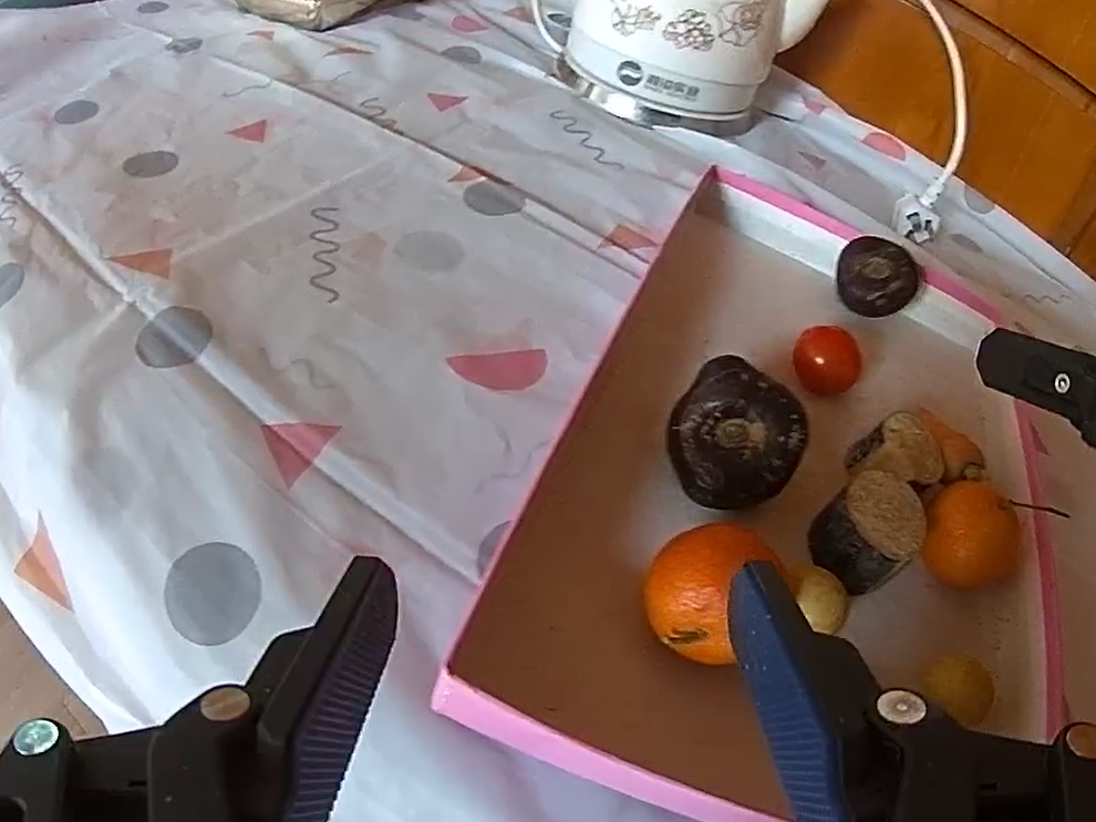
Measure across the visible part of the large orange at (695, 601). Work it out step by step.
Physical size: about 3.7 cm
Edge pixels: (673, 652), (731, 524)
Apparent size = sqrt((731 - 673)^2 + (652 - 524)^2) = 141 px
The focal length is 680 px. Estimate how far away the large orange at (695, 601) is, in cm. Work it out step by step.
Depth = focal length * physical size / apparent size = 680 * 3.7 / 141 = 17.8 cm
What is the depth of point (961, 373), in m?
0.32
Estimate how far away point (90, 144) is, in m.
0.29
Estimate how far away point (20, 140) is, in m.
0.28
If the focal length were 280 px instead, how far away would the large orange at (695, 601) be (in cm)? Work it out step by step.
Depth = focal length * physical size / apparent size = 280 * 3.7 / 141 = 7.3 cm
